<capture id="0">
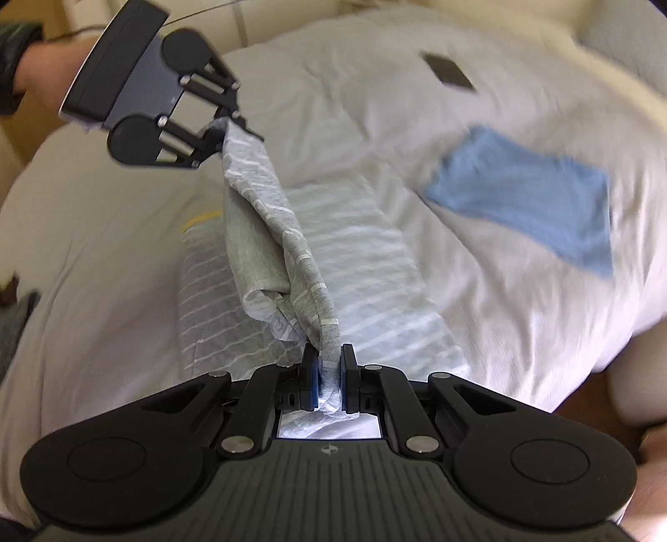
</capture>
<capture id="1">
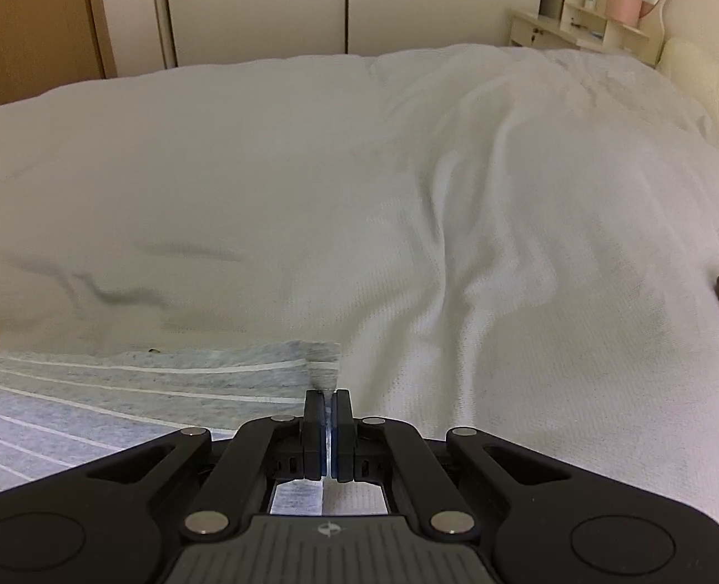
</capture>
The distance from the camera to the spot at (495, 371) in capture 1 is 0.26 m.
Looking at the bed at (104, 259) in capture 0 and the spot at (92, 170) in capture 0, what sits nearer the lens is the bed at (104, 259) in capture 0.
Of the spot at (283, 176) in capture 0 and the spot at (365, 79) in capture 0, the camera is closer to the spot at (283, 176) in capture 0.
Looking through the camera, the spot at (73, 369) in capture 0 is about 0.29 m away.
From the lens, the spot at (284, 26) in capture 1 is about 1.49 m away.
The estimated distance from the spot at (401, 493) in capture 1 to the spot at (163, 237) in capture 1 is 0.38 m.
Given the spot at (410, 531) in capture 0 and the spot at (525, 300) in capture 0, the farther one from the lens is the spot at (525, 300) in capture 0.
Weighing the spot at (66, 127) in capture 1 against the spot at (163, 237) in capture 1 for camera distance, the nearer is the spot at (163, 237) in capture 1.
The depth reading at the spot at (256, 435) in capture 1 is 0.09 m.
